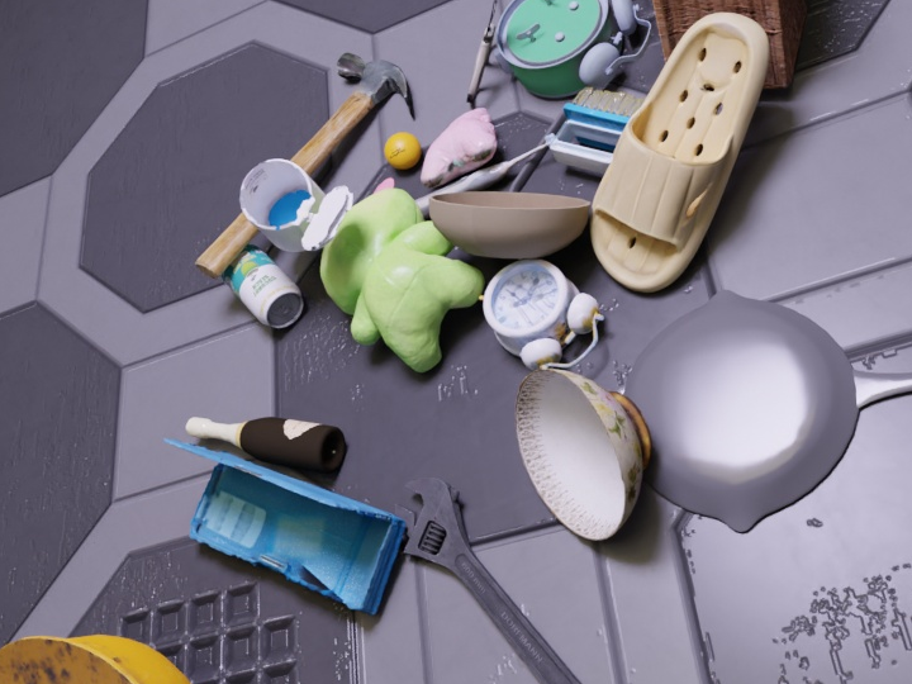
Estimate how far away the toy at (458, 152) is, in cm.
122.3
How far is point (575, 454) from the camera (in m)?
0.929
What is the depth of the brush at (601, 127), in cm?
112.2
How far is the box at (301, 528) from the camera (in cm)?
106.2
